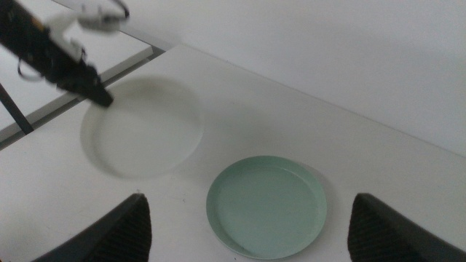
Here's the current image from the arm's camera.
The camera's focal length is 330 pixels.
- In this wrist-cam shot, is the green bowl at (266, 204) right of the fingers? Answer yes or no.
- Yes
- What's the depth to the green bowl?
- Roughly 52.9 centimeters
